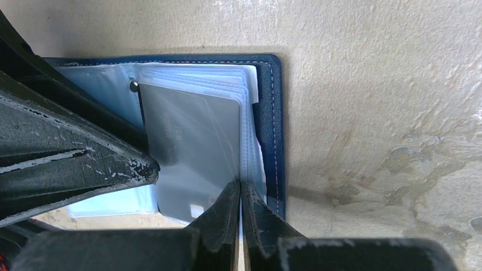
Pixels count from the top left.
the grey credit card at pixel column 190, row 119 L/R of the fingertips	left
